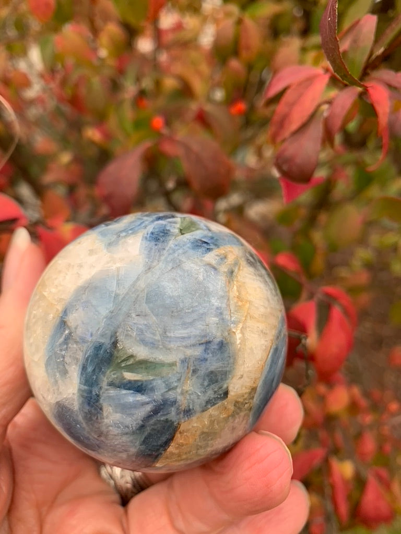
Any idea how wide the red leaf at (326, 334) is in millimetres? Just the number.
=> 19
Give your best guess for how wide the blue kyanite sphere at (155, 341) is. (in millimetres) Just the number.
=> 59
